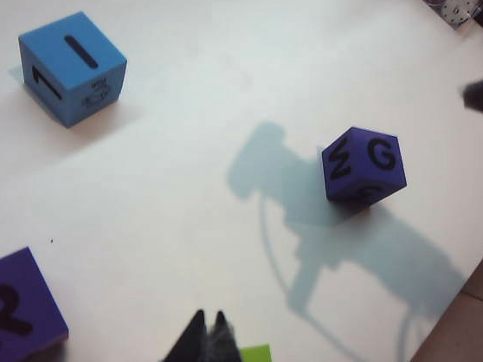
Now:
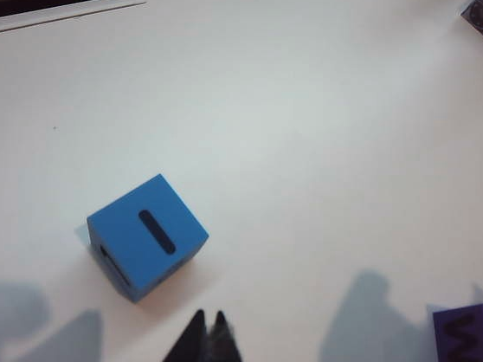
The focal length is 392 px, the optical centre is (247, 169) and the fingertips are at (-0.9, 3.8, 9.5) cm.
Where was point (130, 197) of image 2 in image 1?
[55, 25]
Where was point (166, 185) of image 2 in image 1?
[88, 20]
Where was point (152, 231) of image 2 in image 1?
[77, 51]
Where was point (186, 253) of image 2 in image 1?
[108, 69]
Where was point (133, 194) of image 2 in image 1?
[58, 24]
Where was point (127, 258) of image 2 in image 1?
[56, 68]
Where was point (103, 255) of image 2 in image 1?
[35, 80]
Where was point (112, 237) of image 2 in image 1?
[42, 50]
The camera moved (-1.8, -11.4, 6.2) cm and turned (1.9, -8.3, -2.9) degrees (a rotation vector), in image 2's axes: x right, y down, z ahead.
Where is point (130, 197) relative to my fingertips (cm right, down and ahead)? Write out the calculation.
Same point in image 1: (55, 25)
Lens distortion: small
With the camera's turn undone = (55, 25) rotated by (-1.9, 8.3, 2.9) degrees = (129, 40)
Disparity in y = 40 - 197 = -157 px
Pixels from centre = 40 - 169 = -129 px
Depth = (focal length · move down - pixels from centre · move ahead) / disparity = (392 · (-11.4) - (-129) · 6.2) / (-157) = (-4468.8 - (-799.8)) / (-157) = -3669 / (-157) = 23.4 cm
Right of the camera = (x - centre x) · depth / focal length = (130 - 247) · 23.4 / 392 = -7.0 cm
Down from the camera = (y - centre y) · depth / focal length = (197 - 169) · 23.4 / 392 = 1.7 cm
From the fingertips = (right, down, depth) - fingertips = (-7.0, 1.7, 23.4) - (-0.9, 3.8, 9.5) = (-6.1, -2.1, 13.9) cm
Is that point where the fingertips would close? no
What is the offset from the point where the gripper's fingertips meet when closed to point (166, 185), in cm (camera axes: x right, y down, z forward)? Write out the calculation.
Same point in image 1: (88, 20)
Lens distortion: small
With the camera's turn undone = (88, 20) rotated by (-1.9, 8.3, 2.9) degrees = (159, 35)
Disparity in y = 35 - 185 = -150 px
Pixels from centre = 35 - 169 = -134 px
Depth = (focal length · move down - pixels from centre · move ahead) / disparity = (392 · (-11.4) - (-134) · 6.2) / (-150) = (-4468.8 - (-830.8)) / (-150) = -3638 / (-150) = 24.3 cm
Right of the camera = (x - centre x) · depth / focal length = (166 - 247) · 24.3 / 392 = -5.0 cm
Down from the camera = (y - centre y) · depth / focal length = (185 - 169) · 24.3 / 392 = 1.0 cm
From the fingertips = (right, down, depth) - fingertips = (-5.0, 1.0, 24.3) - (-0.9, 3.8, 9.5) = (-4.1, -2.8, 14.8) cm
Is that point where the fingertips would close? no
